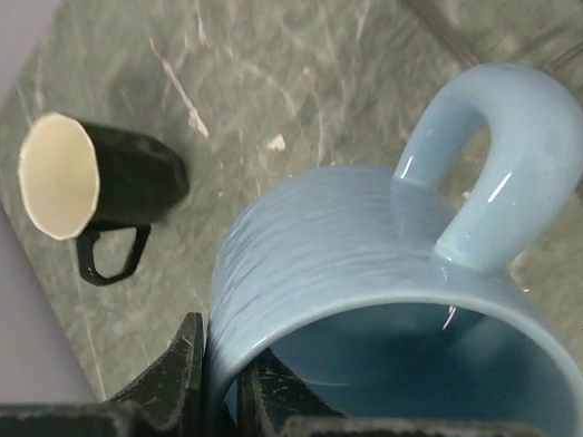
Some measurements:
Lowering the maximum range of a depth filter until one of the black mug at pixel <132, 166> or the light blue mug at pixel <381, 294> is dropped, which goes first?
The black mug
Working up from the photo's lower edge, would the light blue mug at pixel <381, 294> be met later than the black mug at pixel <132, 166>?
No
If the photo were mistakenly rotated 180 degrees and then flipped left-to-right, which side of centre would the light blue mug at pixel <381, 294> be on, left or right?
Right
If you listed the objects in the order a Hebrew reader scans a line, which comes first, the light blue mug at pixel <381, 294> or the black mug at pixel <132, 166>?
The light blue mug
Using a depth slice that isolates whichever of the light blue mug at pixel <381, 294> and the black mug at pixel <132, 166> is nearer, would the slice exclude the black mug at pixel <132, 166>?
Yes
